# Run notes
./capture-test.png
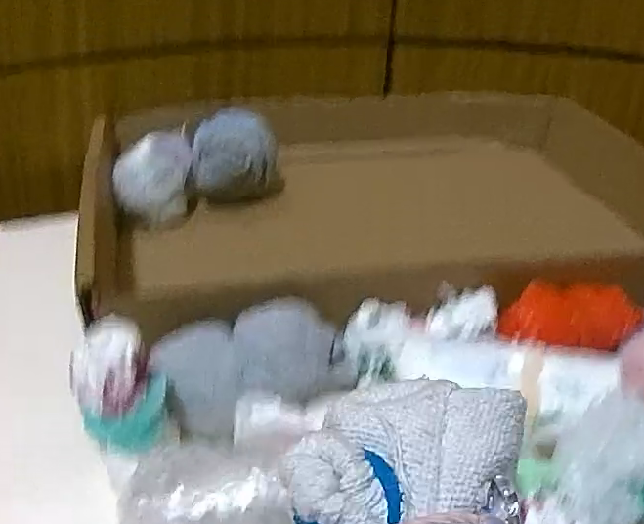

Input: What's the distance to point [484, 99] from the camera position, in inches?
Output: 20.2 inches, roughly.
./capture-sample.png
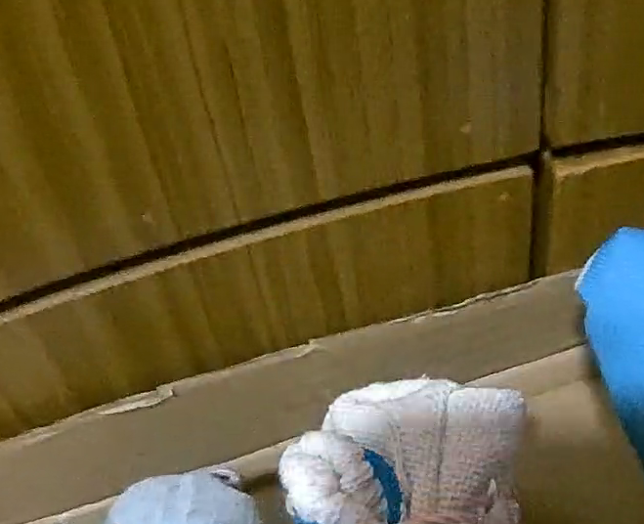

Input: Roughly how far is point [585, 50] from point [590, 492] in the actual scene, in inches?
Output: About 5.4 inches.
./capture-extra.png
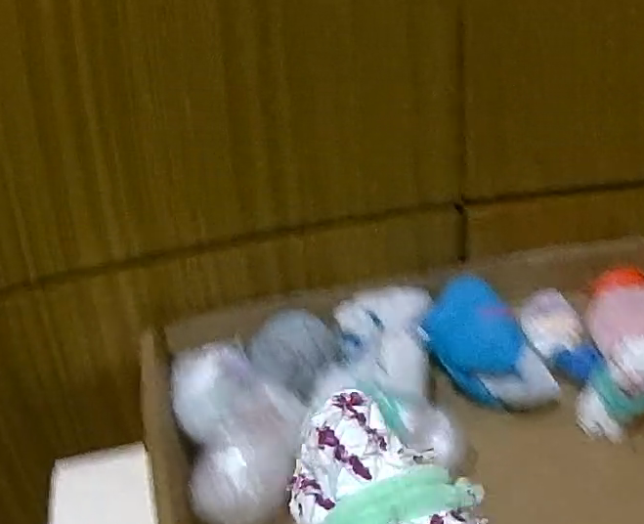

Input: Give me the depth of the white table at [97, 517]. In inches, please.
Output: Its depth is about 12.3 inches.
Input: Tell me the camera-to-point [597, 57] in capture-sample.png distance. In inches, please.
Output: Approximately 7.2 inches.
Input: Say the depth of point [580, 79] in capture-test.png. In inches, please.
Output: Depth: 20.6 inches.
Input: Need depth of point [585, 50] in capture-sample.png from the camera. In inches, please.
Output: Looks like 7.2 inches.
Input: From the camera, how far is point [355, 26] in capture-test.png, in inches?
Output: Roughly 19.2 inches.
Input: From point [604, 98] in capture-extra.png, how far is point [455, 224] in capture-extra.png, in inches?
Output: Close to 4.7 inches.
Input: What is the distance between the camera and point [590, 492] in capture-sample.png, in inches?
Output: 8.3 inches or so.
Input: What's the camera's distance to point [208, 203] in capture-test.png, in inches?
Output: Depth: 16.9 inches.
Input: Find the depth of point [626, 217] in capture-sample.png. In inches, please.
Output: Point [626, 217] in capture-sample.png sits about 8.4 inches away.
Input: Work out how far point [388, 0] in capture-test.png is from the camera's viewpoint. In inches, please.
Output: Close to 19.0 inches.
